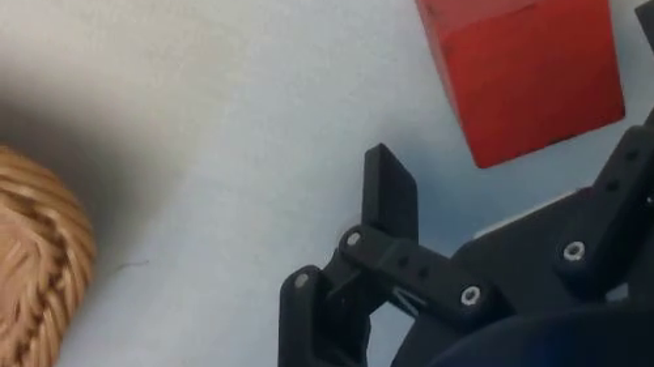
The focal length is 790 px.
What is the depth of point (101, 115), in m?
0.266
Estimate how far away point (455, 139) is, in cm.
29.6
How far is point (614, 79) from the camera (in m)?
0.234
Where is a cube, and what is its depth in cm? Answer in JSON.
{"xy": [516, 12], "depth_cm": 21.5}
